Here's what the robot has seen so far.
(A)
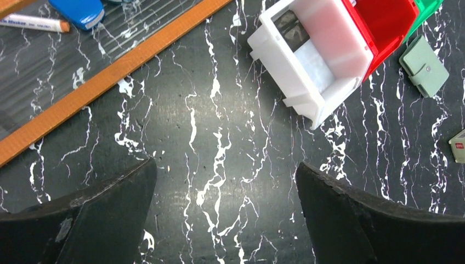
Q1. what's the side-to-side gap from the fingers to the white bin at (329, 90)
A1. 169 mm right.

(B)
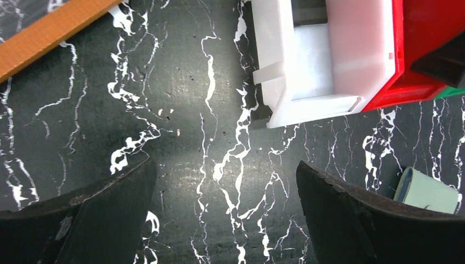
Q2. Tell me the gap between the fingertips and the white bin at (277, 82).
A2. 113 mm.

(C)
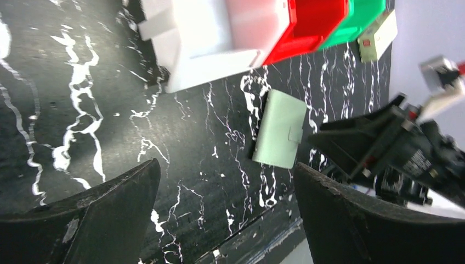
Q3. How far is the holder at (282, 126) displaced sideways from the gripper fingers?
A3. 82 mm right.

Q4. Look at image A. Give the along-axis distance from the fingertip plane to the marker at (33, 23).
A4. 188 mm.

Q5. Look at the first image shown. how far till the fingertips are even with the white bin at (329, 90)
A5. 223 mm.

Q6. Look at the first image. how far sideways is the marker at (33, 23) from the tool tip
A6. 222 mm left.

